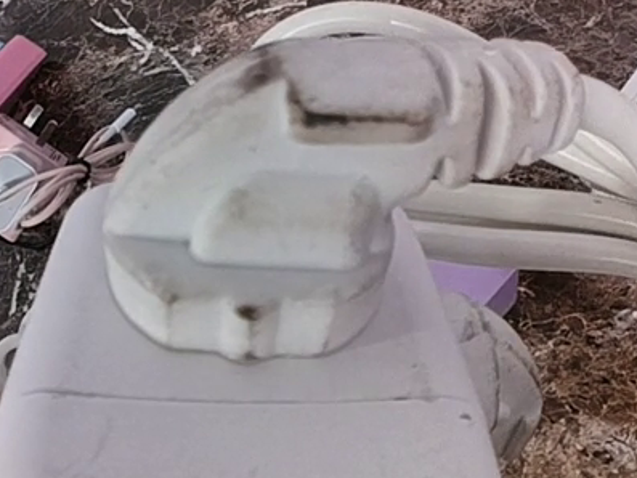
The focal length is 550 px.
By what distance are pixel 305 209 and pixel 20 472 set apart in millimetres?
38

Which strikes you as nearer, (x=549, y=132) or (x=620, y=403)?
(x=549, y=132)

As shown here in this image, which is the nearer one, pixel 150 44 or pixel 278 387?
pixel 278 387

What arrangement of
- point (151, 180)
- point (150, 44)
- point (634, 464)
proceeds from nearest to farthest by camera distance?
point (151, 180) → point (634, 464) → point (150, 44)

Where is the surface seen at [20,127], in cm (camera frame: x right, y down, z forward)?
(-19.2, -7.3, 31.4)

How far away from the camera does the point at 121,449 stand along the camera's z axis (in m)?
0.048

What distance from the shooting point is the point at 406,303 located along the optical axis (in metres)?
0.069

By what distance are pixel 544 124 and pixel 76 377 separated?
56 mm

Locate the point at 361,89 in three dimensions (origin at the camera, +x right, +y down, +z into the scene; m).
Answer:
(0.004, -0.014, 0.050)

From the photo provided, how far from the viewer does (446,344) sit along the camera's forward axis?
0.216 ft

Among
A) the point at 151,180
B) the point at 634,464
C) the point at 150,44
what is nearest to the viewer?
the point at 151,180

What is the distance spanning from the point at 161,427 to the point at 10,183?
25.7cm

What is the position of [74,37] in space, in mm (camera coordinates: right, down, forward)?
(-189, -161, 385)

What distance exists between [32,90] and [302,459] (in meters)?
0.424

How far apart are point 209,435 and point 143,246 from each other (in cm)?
2.0

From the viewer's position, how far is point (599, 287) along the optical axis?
0.814 ft

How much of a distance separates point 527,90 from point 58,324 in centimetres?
5.7

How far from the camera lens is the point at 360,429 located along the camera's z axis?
0.054 metres

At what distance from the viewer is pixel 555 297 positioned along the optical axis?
0.253 metres

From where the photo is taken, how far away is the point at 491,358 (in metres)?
0.082

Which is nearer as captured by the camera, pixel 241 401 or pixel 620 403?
pixel 241 401

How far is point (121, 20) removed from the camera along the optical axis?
37.3cm

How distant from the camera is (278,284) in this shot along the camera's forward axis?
2.15 inches
